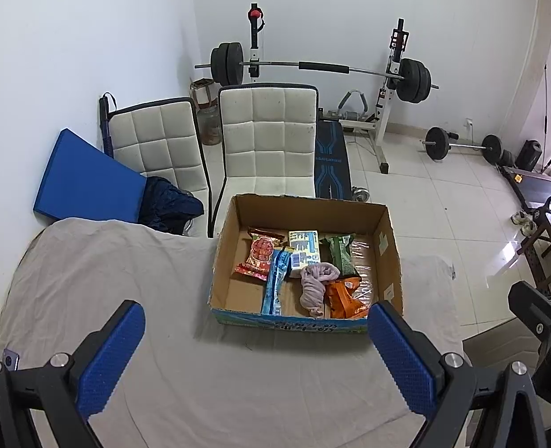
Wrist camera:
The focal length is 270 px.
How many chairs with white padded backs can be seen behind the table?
Two
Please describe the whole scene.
An open cardboard box holding several colourful packages and a crumpled cloth sits on a table covered with a plain greyish cloth. Behind it are padded chairs and weightlifting equipment on a tiled floor. Parts of a black and blue gripper show along the lower edge.
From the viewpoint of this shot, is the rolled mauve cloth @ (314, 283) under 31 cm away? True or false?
false
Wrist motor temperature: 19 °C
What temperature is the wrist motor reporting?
The wrist motor is reporting 19 °C.
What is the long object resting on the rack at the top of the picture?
A barbell with black weights
